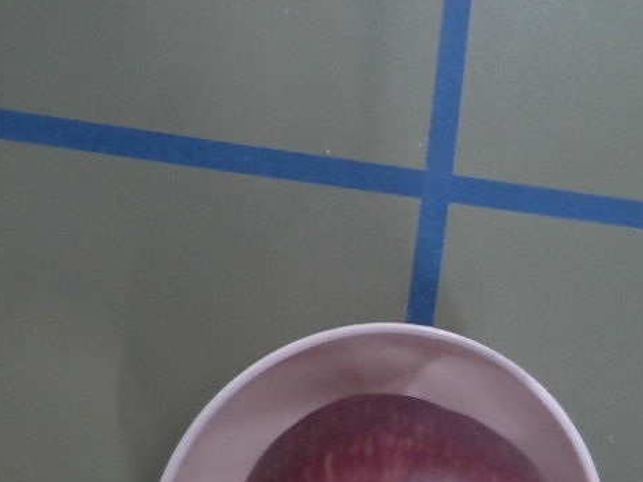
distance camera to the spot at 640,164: 0.220 m.
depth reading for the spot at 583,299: 0.220 m.
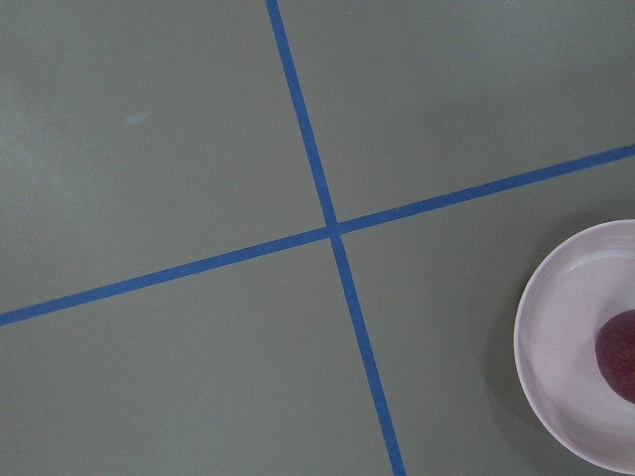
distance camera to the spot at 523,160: 0.407 m.
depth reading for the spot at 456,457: 0.390 m.
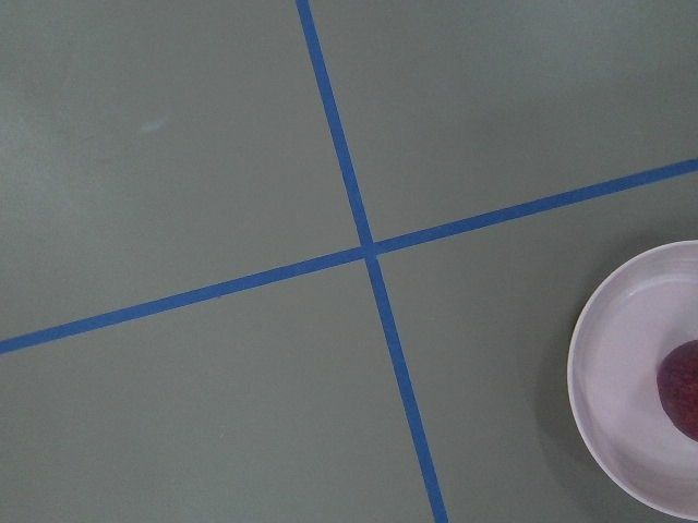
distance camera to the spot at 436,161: 0.408 m.
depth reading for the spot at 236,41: 0.418 m.
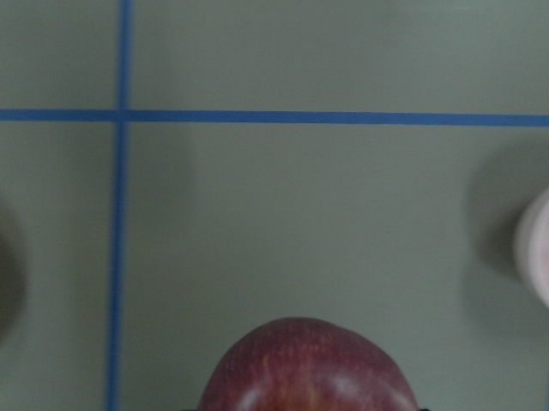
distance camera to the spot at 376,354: 0.161 m.
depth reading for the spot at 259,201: 0.341 m.
